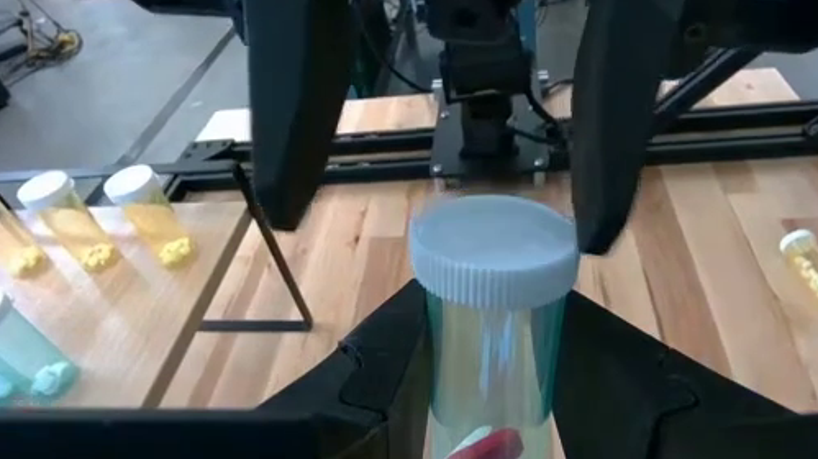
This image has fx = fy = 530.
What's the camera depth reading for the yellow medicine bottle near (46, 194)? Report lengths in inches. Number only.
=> 11.7
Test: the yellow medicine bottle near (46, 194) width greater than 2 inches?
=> nope
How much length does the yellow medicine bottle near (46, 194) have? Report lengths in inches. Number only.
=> 2.5
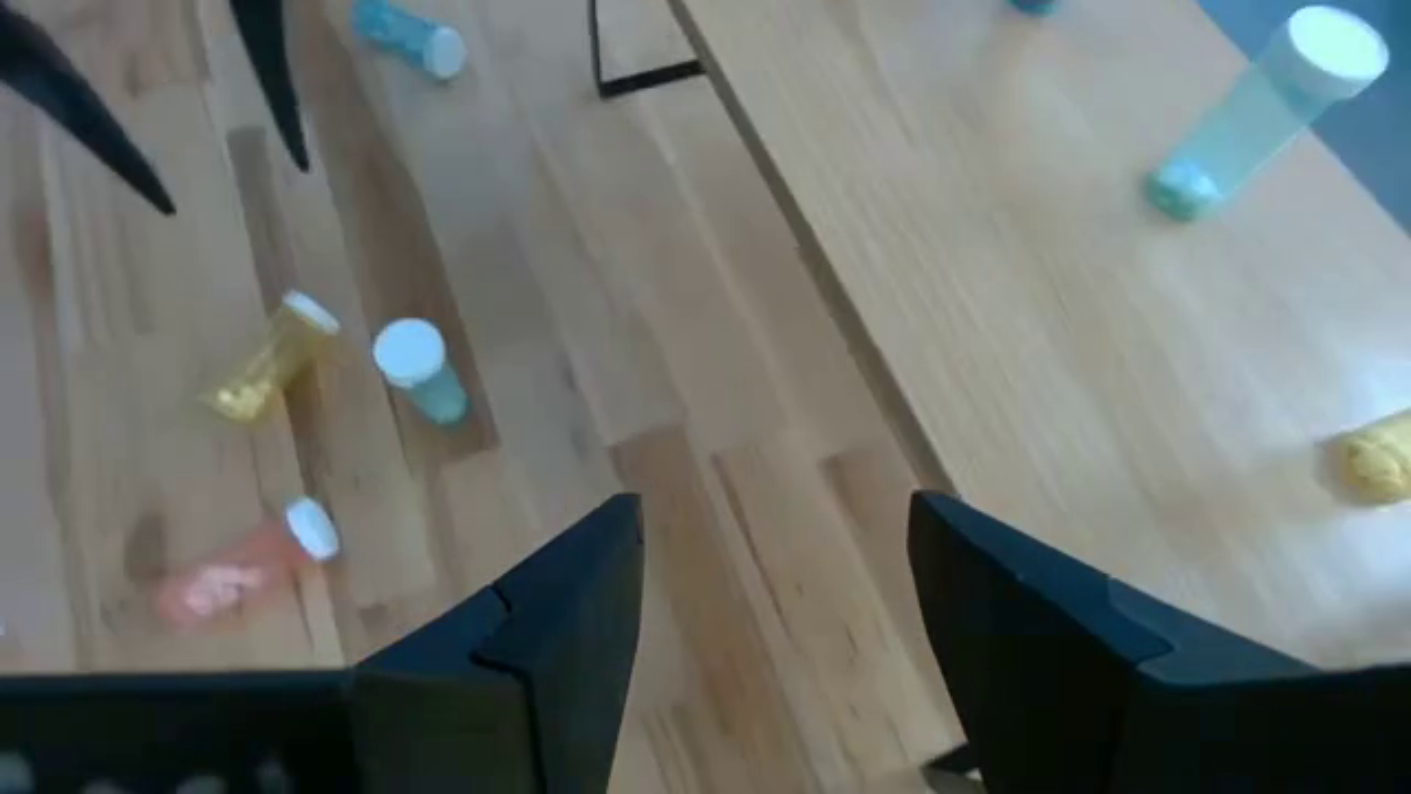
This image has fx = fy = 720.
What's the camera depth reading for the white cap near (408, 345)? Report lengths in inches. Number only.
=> 11.2
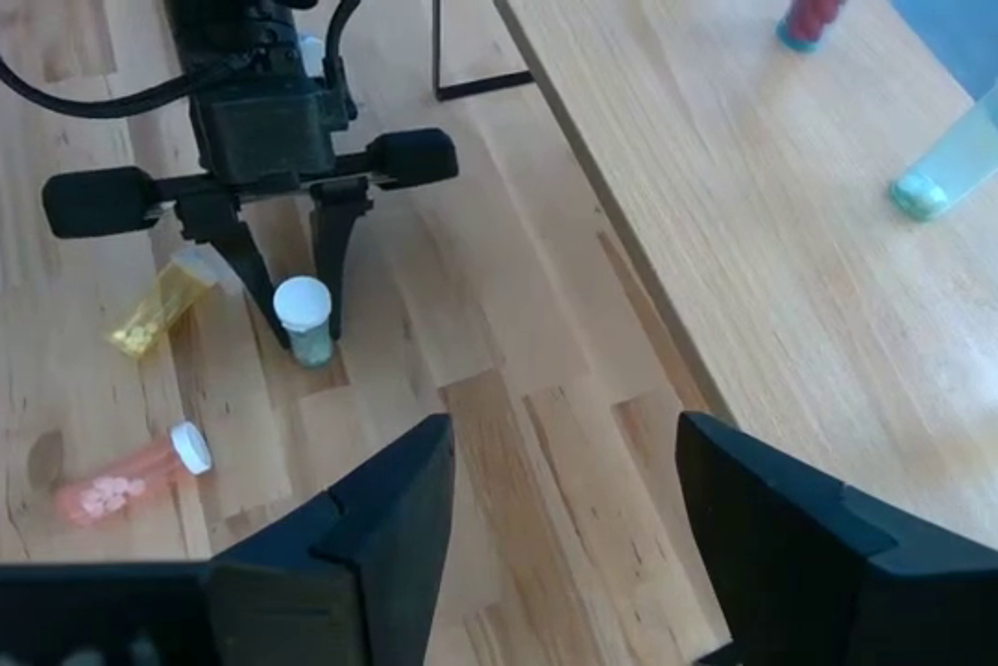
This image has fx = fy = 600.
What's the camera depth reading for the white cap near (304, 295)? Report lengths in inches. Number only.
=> 11.3
